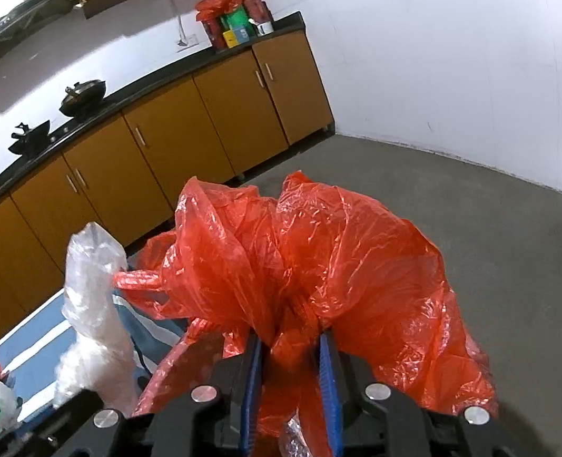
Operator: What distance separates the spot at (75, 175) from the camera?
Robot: 141.9 cm
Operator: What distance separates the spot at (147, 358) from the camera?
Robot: 36.4 cm
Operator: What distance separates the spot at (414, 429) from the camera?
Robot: 5.7 cm
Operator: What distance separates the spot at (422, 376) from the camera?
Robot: 10.4 cm
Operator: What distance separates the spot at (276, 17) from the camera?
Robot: 186.0 cm
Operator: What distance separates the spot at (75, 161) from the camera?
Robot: 140.2 cm
